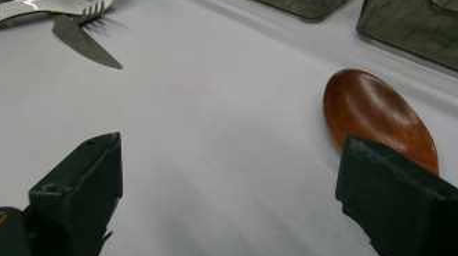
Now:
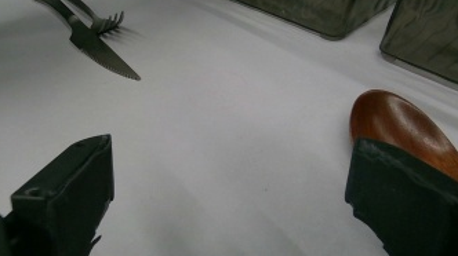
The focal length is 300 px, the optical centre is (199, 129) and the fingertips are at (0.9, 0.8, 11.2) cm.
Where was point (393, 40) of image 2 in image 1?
[369, 21]
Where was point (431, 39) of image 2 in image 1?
[405, 18]
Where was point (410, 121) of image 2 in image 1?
[381, 98]
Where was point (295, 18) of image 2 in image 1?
[276, 2]
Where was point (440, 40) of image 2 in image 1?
[414, 20]
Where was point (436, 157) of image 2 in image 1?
[405, 131]
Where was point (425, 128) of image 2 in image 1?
[395, 104]
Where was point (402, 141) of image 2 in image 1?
[374, 117]
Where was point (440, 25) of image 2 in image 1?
[415, 5]
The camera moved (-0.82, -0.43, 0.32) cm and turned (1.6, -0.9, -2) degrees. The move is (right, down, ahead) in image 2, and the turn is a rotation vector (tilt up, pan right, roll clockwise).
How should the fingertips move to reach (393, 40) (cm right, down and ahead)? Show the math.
In image 1: (369, 21)
Lens distortion: small
Without the rotation = (369, 21) rotated by (-1.6, 0.9, 2) degrees = (377, 35)
Parallax in x = 377 − 393 = -16 px
Pixels from centre = 377 − 199 = 178 px
Depth = (focal length × move right − pixels from centre × move ahead) / parallax = (300 × (-0.82) − 178 × 0.32) / (-16) = (-246 − 56.96) / (-16) = -302.96 / (-16) = 18.9 cm
Right of the camera ≈ 12.4 cm
Down from the camera ≈ -5.7 cm
From the fingertips = (right, down, depth) − fingertips = (12.4, -5.7, 18.9) − (0.9, 0.8, 11.2) = (11.5, -6.5, 7.7) cm
Would closing now pinch that exact spot? no
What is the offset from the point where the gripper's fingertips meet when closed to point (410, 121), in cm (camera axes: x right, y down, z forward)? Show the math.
In image 1: (381, 98)
Lens distortion: small
Without the rotation = (381, 98) rotated by (-1.6, 0.9, 2) degrees = (388, 113)
Parallax in x = 388 − 410 = -22 px
Pixels from centre = 388 − 199 = 189 px
Depth = (focal length × move right − pixels from centre × move ahead) / parallax = (300 × (-0.82) − 189 × 0.32) / (-22) = (-246 − 60.48) / (-22) = -306.48 / (-22) = 13.9 cm
Right of the camera = (x − centre x) × depth / focal length = (410 − 199) × 13.9 / 300 = 9.8 cm
Down from the camera = (y − centre y) × depth / focal length = (121 − 129) × 13.9 / 300 = -0.4 cm
From the fingertips = (right, down, depth) − fingertips = (9.8, -0.4, 13.9) − (0.9, 0.8, 11.2) = (8.9, -1.2, 2.7) cm
Would closing now pinch that exact spot? no
